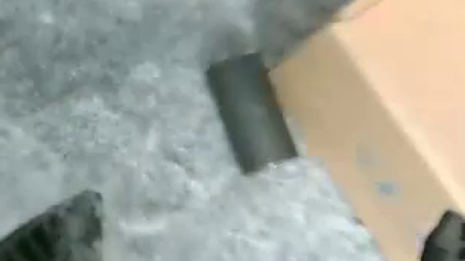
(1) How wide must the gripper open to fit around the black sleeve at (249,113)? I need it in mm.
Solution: 18 millimetres
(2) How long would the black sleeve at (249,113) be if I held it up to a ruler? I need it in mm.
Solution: 33 millimetres
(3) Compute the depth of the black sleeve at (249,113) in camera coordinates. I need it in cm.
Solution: 20.2 centimetres
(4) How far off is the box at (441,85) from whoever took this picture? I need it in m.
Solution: 0.233 metres
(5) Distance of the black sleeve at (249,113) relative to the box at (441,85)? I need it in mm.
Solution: 76 millimetres
